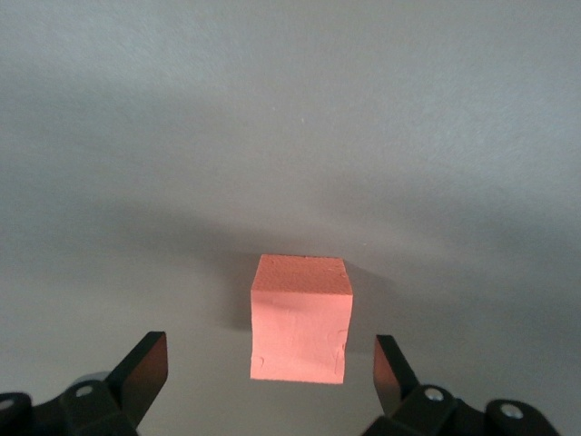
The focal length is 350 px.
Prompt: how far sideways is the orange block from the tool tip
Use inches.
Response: 0.6 in to the right.

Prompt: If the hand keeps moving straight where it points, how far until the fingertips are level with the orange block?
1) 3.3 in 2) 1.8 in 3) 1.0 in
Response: 2

